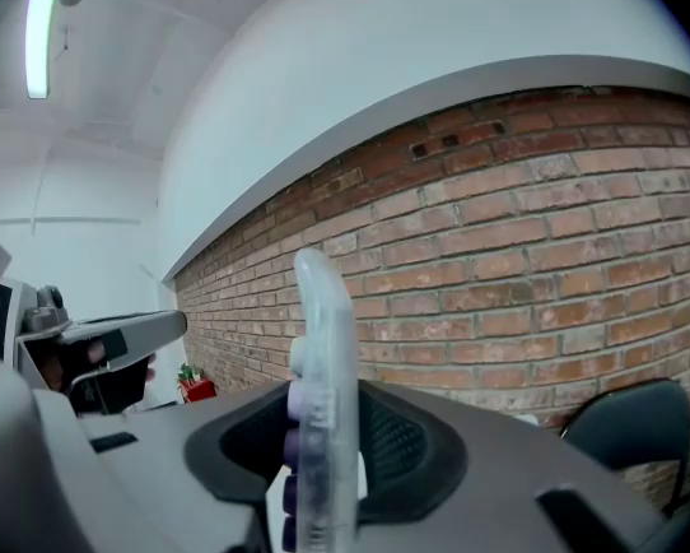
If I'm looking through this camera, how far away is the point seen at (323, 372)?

Approx. 88 millimetres.

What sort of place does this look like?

An indoor room with a brick and white wall

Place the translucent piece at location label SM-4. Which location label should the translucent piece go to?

The translucent piece should go to location label SM-4.

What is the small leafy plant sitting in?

A red container

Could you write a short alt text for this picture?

A wide-angle view from a gripper holding a translucent object with a row of purple-toned knobs, with a brick wall behind.

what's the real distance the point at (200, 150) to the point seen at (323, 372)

Approx. 1235 millimetres.

